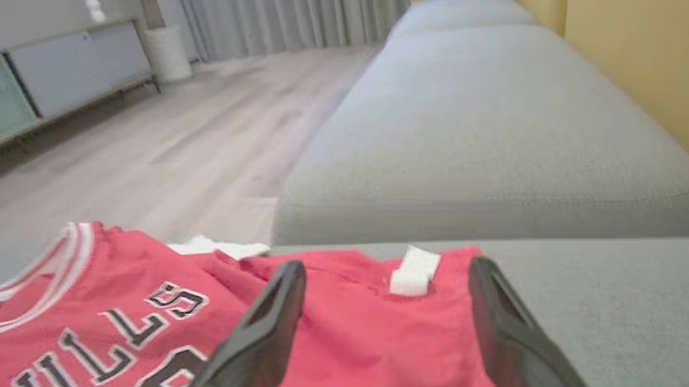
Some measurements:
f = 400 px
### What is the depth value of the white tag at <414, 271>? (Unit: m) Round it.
That's 0.28 m.

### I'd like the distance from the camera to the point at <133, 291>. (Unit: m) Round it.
0.32 m or so.

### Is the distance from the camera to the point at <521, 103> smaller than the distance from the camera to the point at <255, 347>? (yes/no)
no

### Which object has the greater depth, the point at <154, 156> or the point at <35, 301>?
The point at <154, 156> lies farther out.

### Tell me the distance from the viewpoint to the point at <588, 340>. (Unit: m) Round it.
The point at <588, 340> sits about 0.22 m away.

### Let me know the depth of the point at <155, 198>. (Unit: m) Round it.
1.44 m or so.

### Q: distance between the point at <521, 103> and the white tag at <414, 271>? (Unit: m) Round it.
Best guess: 0.45 m.

